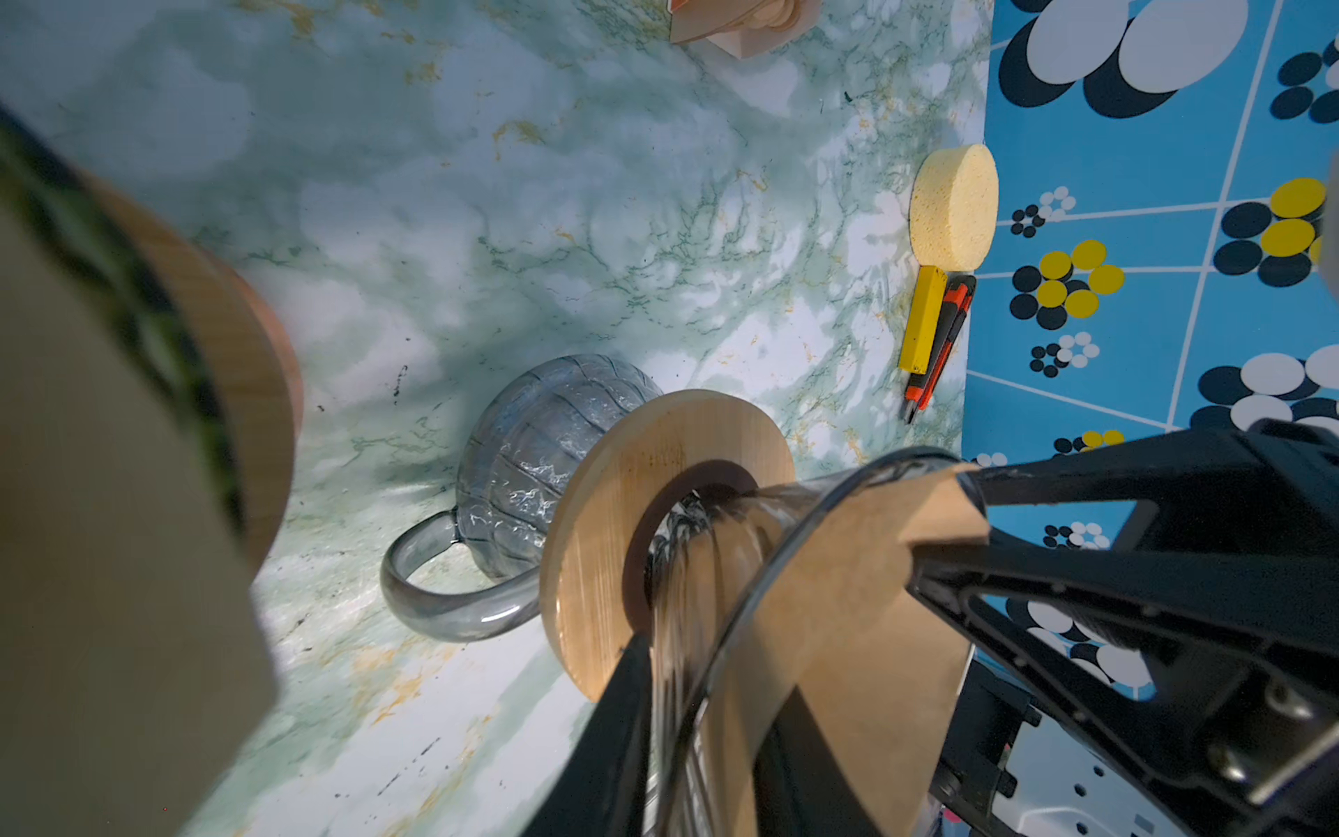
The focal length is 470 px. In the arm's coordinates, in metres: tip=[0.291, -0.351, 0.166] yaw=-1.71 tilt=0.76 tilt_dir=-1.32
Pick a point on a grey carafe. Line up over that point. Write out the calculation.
Grey carafe: pixel (535, 448)
Going straight down, the gripper lands at: (584, 562)
Gap right in the picture ≈ 0.013 m, after correcting for the viewing angle (in raw pixels, the point is left of the landing spot)
Gap up in the picture ≈ 0.012 m
Picture right, in the arm's axes = (cos(yaw), sin(yaw)) = (cos(-1.71), sin(-1.71)) = (-0.139, -0.990)
Picture up, in the arm's axes = (-sin(yaw), cos(yaw)) = (0.990, -0.139)
Move = gap right × picture right + gap up × picture up = 0.013 × (-0.139, -0.990) + 0.012 × (0.990, -0.139) = (0.010, -0.015) m
Target = tip + move = (0.291, -0.351) + (0.010, -0.015) = (0.301, -0.366) m
Distance to move = √(0.010² + (-0.015)²) = 0.018 m
Lined up already (within 0.02 m)? 0.018 < 0.02, so yes
